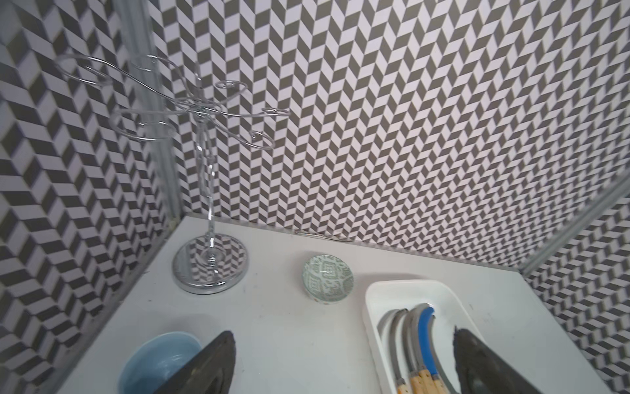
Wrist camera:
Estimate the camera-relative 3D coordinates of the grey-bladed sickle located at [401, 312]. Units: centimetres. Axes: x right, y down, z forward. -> (16.4, 23.0, 53.4)
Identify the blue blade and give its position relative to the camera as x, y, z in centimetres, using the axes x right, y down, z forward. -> (22.6, 24.4, 54.4)
